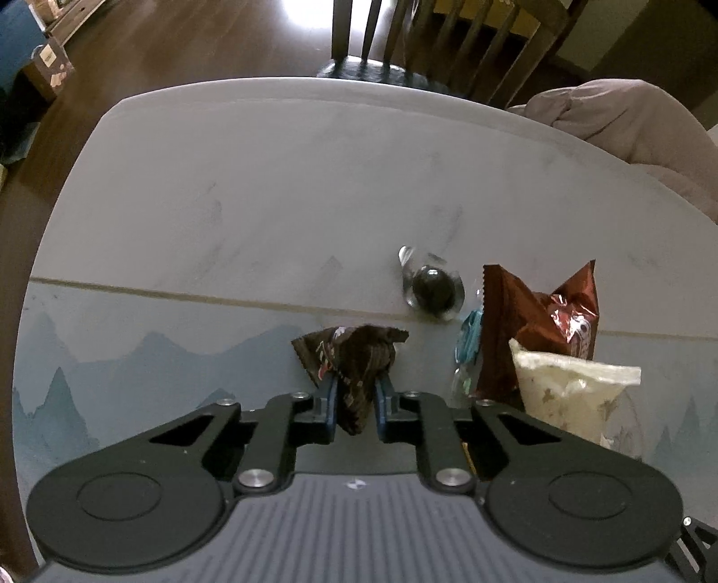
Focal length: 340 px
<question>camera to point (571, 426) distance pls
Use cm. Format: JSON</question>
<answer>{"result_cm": 13.2}</answer>
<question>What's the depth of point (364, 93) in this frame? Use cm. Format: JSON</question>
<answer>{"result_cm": 23.0}</answer>
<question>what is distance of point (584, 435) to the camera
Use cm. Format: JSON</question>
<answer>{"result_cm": 13.1}</answer>
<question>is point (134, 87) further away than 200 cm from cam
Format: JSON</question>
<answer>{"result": false}</answer>
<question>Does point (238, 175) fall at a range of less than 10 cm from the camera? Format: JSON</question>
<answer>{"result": false}</answer>
